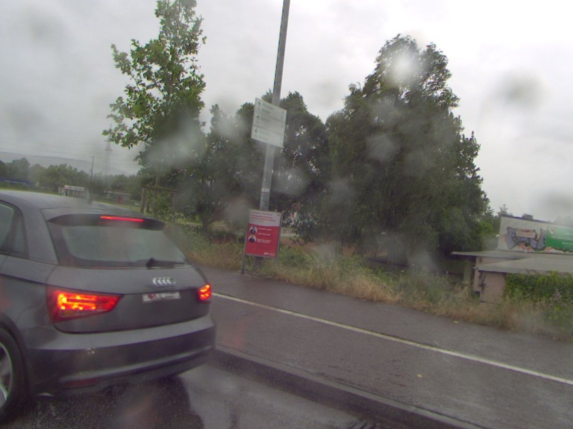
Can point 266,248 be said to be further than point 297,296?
Yes

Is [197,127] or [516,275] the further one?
[516,275]

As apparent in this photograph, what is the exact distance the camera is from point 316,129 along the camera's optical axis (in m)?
41.1

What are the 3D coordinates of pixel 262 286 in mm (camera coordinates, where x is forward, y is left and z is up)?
(8819, 411, -1221)

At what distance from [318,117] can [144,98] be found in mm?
34001

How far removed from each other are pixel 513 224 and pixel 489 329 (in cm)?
5000

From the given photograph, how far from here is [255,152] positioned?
1581 inches

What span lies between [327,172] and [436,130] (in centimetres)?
917

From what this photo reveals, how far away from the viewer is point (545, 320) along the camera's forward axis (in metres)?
7.40

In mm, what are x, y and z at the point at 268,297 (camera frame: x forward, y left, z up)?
(7775, 271, -1246)

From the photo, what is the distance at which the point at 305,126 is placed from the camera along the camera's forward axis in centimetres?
4397

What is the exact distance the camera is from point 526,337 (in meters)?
7.05

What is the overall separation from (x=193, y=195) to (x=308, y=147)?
10935mm

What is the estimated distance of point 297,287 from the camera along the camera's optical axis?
9.06m

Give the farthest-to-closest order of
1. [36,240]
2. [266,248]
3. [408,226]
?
[408,226]
[266,248]
[36,240]

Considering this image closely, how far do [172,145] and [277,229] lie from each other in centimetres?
478

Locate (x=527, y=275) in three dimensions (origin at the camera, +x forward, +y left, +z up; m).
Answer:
(17.65, -8.63, -2.10)

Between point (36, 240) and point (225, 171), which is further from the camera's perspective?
point (225, 171)

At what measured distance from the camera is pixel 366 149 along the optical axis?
1344 inches

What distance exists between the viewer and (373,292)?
8532 millimetres

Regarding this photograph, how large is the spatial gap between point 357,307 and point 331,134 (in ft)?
95.6

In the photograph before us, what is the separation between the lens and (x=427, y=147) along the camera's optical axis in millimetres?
34343

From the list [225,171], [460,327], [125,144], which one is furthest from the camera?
[225,171]
